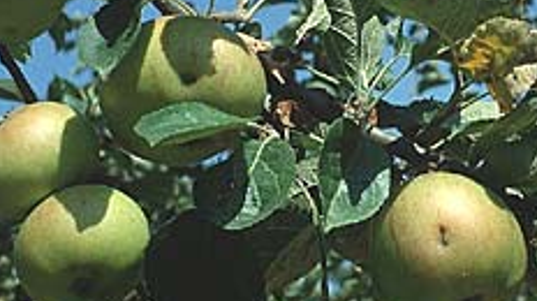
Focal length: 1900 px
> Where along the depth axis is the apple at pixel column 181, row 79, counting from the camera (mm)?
851 mm
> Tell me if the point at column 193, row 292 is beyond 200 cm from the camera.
no
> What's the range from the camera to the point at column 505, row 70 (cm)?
88.8 cm
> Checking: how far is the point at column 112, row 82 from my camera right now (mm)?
858 mm
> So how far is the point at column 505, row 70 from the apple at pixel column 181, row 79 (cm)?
15.2 cm
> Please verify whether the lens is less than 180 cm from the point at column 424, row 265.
yes
